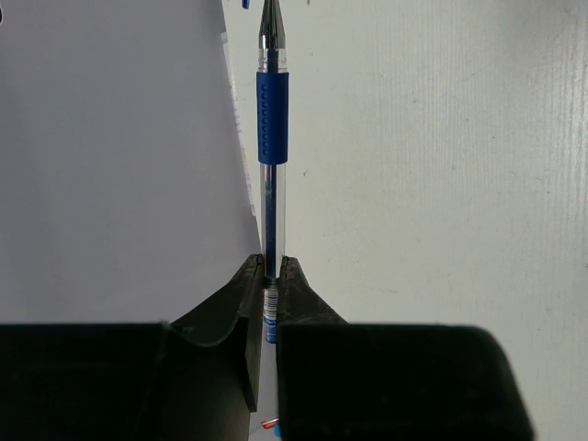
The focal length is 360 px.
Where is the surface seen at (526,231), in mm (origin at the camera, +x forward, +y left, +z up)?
(275, -185, -5)

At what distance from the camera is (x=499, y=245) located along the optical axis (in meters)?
0.30

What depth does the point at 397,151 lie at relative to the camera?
1.180 ft

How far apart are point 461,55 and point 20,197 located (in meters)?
0.56

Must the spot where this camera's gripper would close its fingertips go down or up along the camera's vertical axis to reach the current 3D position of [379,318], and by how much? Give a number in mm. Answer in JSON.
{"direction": "down", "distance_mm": 100}

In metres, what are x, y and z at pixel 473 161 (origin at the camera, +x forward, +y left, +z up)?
(0.296, -0.154, 0.052)

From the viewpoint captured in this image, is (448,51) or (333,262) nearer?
(448,51)

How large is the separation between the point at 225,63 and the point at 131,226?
1.056 ft

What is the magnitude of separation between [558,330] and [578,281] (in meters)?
0.04

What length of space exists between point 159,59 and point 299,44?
25.7 cm

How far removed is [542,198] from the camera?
26.1 centimetres

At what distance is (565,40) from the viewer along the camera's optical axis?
0.23m

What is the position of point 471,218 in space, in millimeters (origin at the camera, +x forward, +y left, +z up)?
(311, -160, 5)

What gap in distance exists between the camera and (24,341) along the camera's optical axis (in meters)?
0.03

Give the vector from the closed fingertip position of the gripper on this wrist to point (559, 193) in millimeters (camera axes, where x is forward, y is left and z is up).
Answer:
(101, -197, 38)

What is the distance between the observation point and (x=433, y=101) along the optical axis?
1.028ft

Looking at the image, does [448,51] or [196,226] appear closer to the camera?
[448,51]

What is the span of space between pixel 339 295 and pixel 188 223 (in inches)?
11.60

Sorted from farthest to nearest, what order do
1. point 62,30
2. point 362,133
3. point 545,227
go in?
point 62,30
point 362,133
point 545,227

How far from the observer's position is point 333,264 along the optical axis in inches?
19.65

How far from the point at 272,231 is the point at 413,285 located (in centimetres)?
29.6

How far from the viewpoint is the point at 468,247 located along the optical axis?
0.32 metres

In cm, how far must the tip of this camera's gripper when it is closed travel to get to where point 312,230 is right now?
37.3

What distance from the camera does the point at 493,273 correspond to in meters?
0.31

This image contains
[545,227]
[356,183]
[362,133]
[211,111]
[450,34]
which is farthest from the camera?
[211,111]

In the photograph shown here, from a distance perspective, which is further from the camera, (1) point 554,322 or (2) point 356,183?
(2) point 356,183

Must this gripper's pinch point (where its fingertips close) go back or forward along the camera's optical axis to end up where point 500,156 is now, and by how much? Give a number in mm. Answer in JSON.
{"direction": "forward", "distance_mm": 129}
